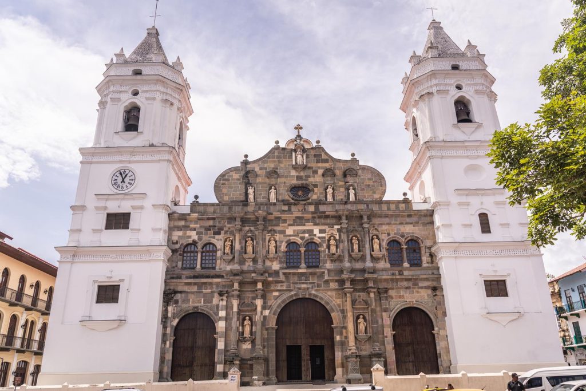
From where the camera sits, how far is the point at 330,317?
992 inches

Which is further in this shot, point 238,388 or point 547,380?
point 238,388

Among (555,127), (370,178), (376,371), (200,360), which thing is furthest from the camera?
(370,178)

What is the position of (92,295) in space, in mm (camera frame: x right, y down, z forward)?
(-10387, 5156, 24406)

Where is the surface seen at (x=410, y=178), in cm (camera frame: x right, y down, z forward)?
(788, -112, 3172)

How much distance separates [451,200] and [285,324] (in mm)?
11491

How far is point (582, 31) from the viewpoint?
1586 cm

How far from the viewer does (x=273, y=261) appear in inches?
1024

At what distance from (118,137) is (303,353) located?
1639 centimetres

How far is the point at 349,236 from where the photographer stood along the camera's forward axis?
87.3 ft

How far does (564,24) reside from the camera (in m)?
18.1

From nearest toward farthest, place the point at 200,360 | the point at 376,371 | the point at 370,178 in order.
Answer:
the point at 376,371 → the point at 200,360 → the point at 370,178

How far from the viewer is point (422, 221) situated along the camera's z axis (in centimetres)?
2689

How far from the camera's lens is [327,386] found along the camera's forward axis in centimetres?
2291

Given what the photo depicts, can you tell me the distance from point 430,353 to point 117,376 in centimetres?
1574

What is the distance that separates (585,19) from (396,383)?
15.4 meters

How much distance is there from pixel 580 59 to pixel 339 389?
1340cm

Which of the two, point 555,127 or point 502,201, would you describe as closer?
point 555,127

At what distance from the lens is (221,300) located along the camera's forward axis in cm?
2500

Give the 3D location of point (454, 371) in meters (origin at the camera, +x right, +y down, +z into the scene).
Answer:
(7.97, 8.70, 23.33)

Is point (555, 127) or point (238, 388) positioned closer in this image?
point (555, 127)

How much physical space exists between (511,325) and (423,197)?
8973 mm

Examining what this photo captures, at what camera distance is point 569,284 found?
39344 mm
